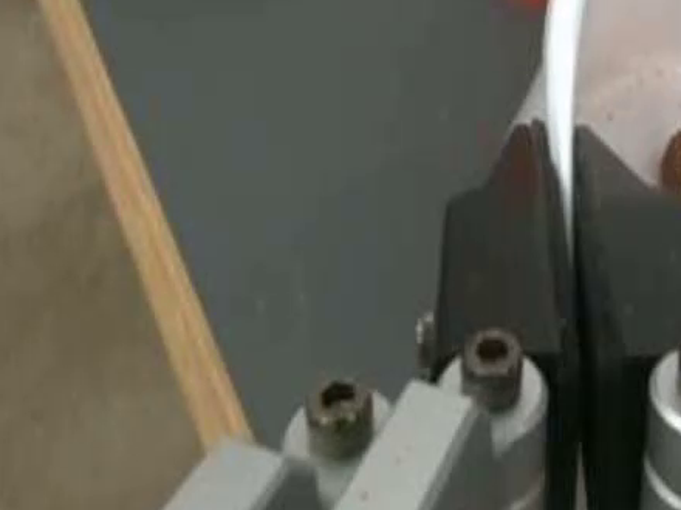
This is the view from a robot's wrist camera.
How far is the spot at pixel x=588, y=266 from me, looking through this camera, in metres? Approx. 0.105 m.
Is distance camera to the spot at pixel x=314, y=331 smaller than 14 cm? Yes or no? No.
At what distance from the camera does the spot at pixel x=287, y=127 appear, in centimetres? Approx. 31.9 cm.
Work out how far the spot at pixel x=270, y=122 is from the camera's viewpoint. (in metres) Approx. 0.320 m.
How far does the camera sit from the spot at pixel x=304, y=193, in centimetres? Approx. 30.6 cm.
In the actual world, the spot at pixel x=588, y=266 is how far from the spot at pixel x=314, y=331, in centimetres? Approx. 18.5 cm.
